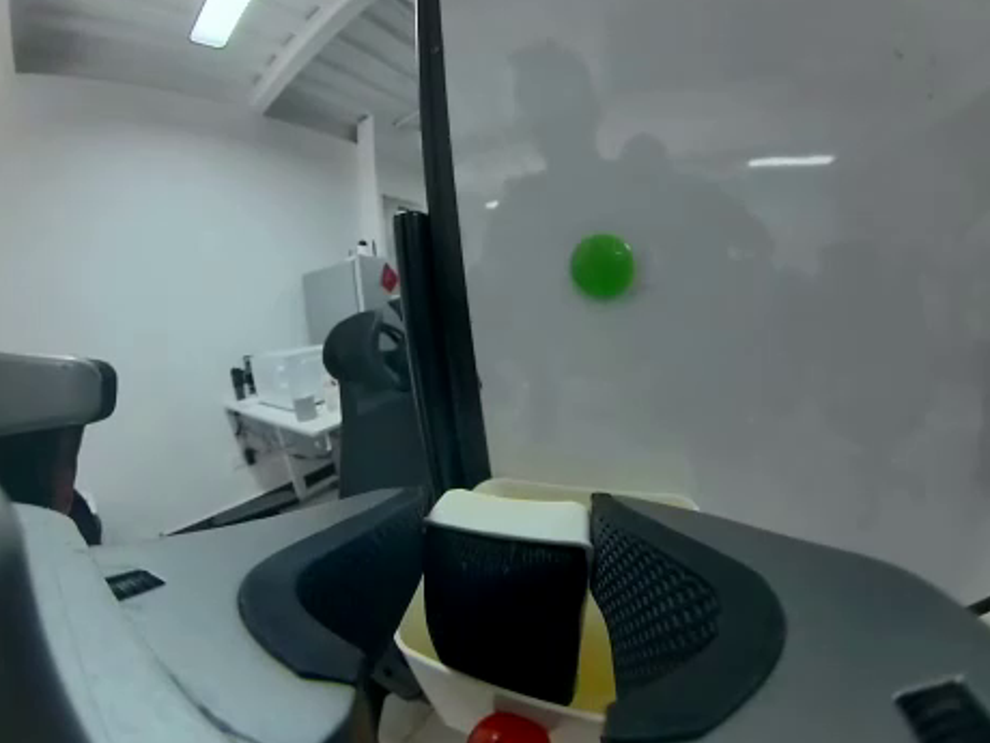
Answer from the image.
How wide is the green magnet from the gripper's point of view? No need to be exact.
It's about 0.03 meters across.
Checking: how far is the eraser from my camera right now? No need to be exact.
Maybe 0.08 meters.
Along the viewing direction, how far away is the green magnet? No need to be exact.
Depth: 0.16 meters.
